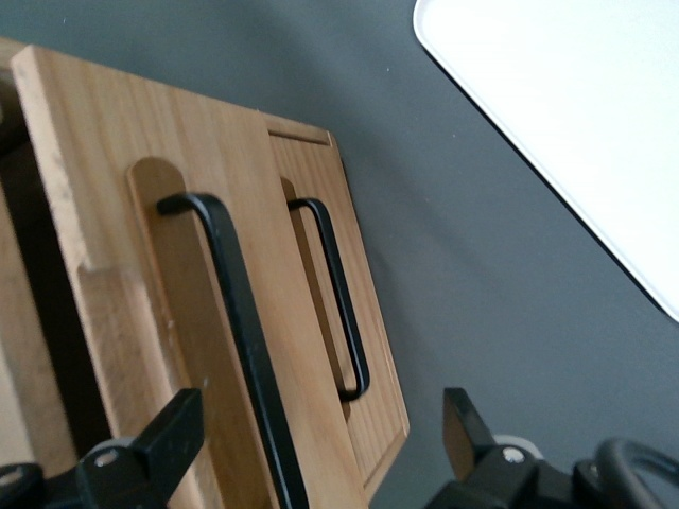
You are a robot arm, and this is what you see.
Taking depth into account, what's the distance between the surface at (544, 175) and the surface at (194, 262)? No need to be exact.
31 centimetres
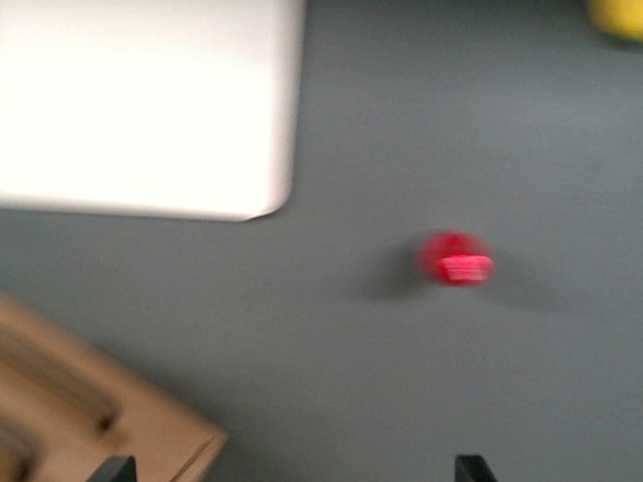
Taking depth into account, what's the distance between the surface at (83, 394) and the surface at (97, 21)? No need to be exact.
43 centimetres
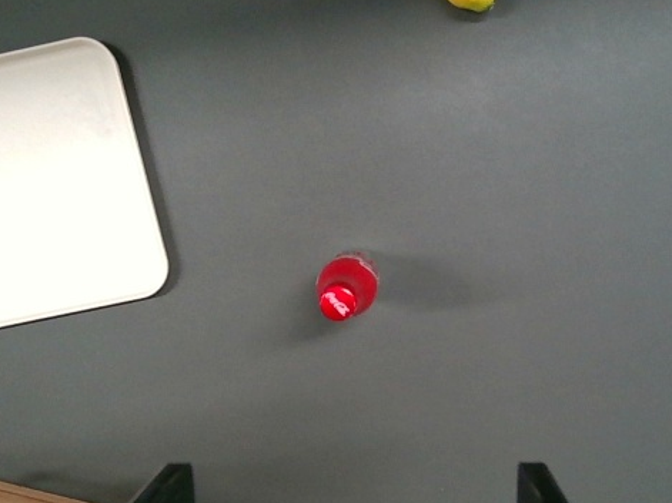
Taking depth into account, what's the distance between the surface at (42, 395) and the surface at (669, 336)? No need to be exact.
70 centimetres
